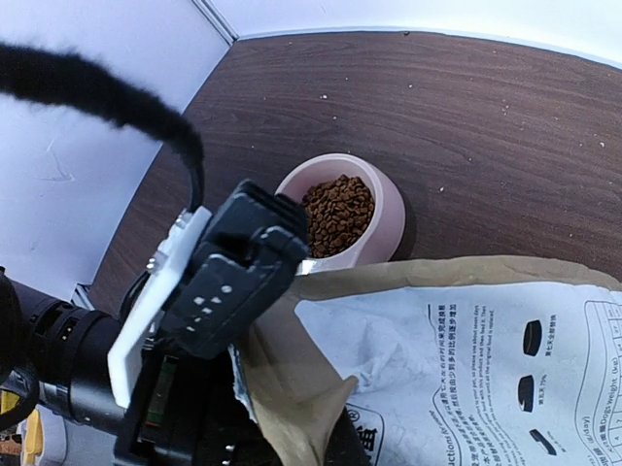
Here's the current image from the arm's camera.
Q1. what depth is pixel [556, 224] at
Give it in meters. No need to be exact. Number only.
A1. 0.29

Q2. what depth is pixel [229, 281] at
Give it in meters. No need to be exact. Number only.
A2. 0.08

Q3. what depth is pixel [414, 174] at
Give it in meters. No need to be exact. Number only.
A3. 0.38

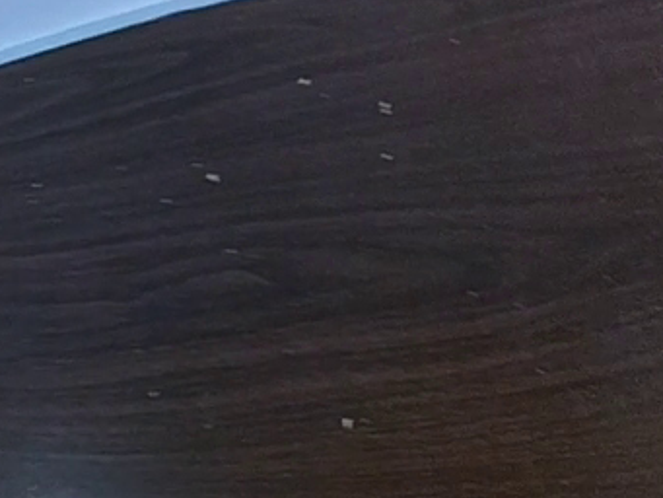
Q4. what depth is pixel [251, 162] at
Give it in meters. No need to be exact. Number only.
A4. 0.40

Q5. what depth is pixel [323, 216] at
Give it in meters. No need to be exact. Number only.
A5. 0.37

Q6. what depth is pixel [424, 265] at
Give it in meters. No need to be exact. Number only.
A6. 0.34

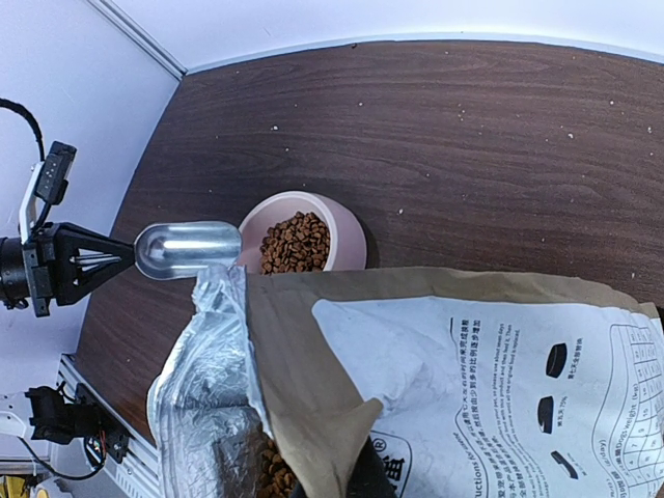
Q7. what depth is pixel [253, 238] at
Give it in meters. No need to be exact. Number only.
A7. 0.42

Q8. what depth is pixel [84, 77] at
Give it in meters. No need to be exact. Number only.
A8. 0.55

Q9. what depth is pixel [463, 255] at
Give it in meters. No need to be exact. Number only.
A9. 0.35

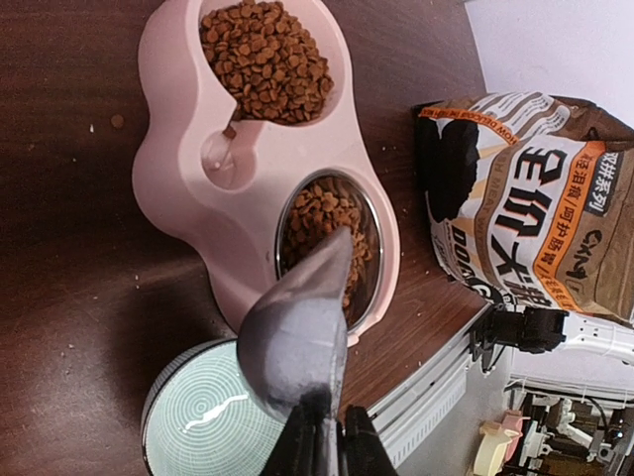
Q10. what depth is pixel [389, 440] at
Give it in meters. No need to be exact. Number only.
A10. 0.36

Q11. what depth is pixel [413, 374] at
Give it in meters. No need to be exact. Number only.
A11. 0.40

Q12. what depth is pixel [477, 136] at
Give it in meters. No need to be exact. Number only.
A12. 0.28

